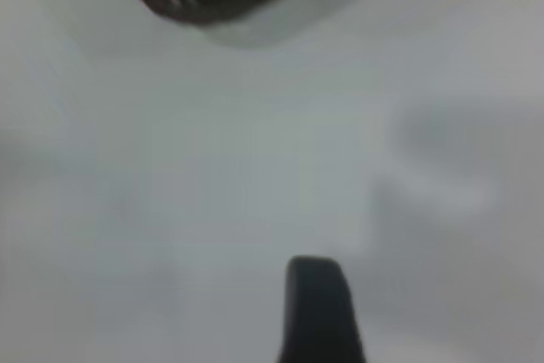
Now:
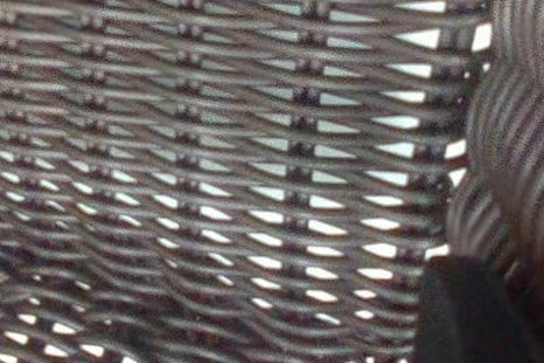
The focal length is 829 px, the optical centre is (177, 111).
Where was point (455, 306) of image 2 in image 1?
on the gripper
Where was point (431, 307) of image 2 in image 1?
on the gripper
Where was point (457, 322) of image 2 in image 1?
on the gripper
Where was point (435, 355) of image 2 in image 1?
on the gripper
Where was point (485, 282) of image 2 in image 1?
on the gripper
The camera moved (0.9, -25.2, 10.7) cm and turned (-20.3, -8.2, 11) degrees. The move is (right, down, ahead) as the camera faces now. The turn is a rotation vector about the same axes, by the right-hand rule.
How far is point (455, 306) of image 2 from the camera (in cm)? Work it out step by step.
Match in image 1: it moves with the camera, so can't triangulate
Estimated depth ≈ 10.7 cm
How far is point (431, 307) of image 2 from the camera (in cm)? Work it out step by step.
Match in image 1: it moves with the camera, so can't triangulate
Estimated depth ≈ 11.7 cm
